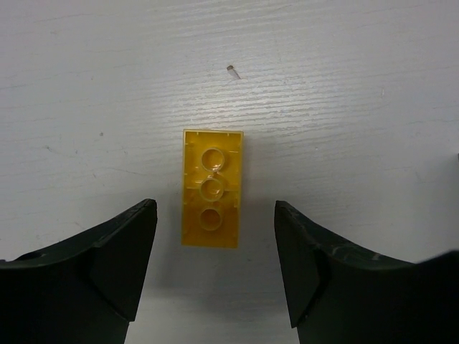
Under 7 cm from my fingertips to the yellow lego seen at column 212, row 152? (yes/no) yes
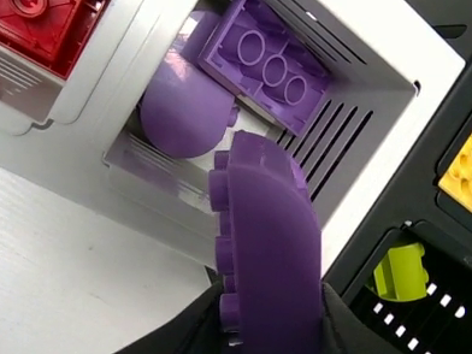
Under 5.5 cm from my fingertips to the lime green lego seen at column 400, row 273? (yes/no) no
